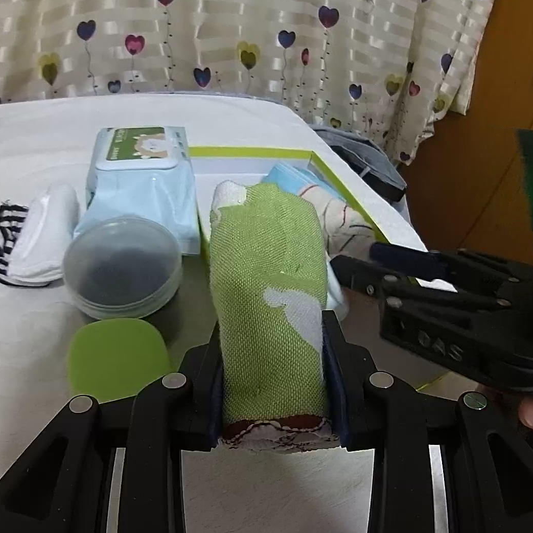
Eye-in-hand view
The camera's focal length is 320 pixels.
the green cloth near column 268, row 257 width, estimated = 3.8 cm
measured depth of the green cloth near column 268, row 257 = 11.1 cm
